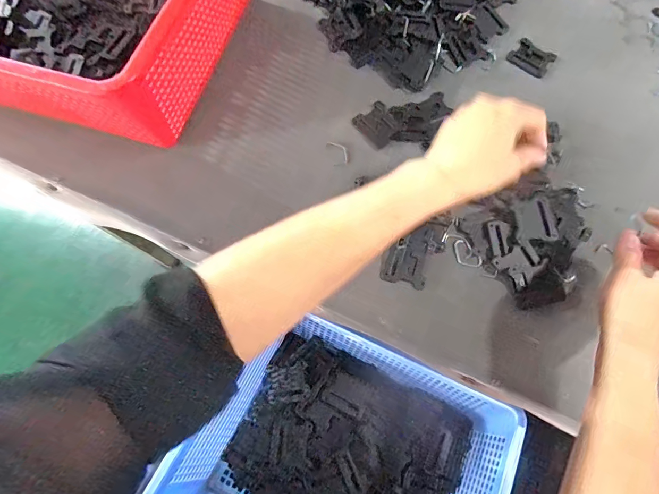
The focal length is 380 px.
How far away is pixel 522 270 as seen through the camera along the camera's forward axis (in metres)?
0.362

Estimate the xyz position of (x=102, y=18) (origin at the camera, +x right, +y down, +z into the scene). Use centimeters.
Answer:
(-26.1, -26.6, 47.5)

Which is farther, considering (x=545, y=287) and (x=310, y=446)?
(x=310, y=446)

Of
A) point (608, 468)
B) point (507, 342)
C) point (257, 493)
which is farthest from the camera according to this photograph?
point (257, 493)

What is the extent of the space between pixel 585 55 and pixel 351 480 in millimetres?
590

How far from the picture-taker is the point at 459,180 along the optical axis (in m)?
0.277

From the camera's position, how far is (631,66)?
456 millimetres

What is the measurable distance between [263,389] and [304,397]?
0.053m

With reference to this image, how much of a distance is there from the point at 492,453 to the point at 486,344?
0.126 meters

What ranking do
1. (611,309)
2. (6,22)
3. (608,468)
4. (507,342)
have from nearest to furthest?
(608,468) < (611,309) < (507,342) < (6,22)

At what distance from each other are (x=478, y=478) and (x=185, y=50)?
1.729 feet

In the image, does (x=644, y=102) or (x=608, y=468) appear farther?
(x=644, y=102)

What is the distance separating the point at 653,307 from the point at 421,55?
363mm

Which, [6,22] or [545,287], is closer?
[545,287]

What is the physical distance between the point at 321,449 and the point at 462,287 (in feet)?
0.799

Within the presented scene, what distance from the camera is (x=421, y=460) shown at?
0.422 m

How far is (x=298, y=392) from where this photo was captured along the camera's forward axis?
1.493 feet

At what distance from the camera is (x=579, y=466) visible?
0.260m

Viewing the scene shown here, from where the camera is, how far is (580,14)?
0.480m

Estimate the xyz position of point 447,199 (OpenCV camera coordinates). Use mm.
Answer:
(89, -36, 281)

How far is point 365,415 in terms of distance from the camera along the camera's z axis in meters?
0.441

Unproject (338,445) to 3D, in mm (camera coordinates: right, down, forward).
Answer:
(11, 225, 435)

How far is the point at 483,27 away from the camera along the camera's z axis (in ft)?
1.564
